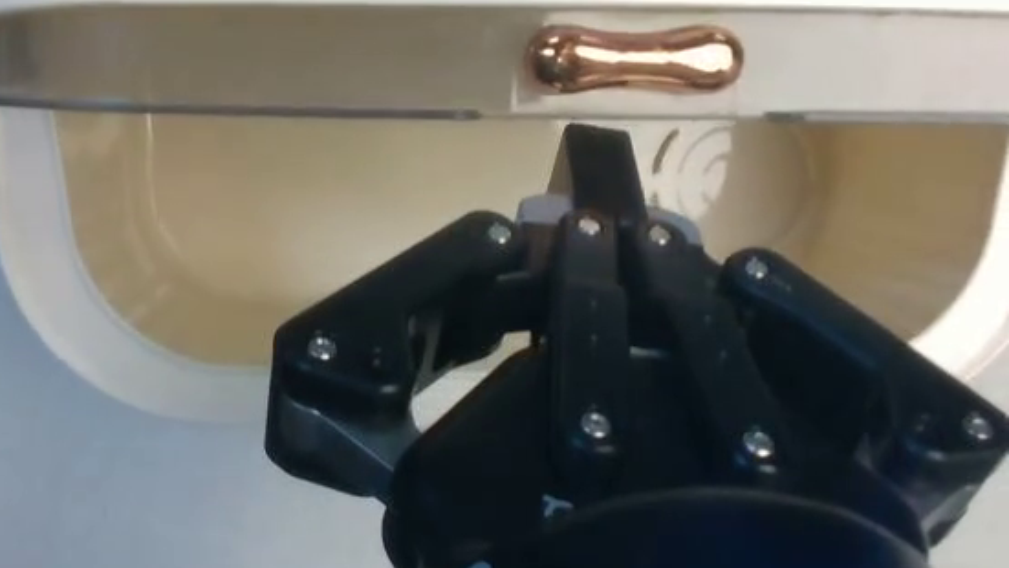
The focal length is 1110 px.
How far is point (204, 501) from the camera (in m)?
0.533
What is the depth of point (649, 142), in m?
0.495
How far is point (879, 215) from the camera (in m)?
0.448
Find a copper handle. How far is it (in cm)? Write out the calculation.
Location: (634, 57)
Opposite edges: (524, 59), (742, 59)
Apparent size = 742 - 524 = 218 px
True size ~ 4.5 cm
Distance = focal length * true size / apparent size = 1110 * 4.5 / 218 = 22.9 cm
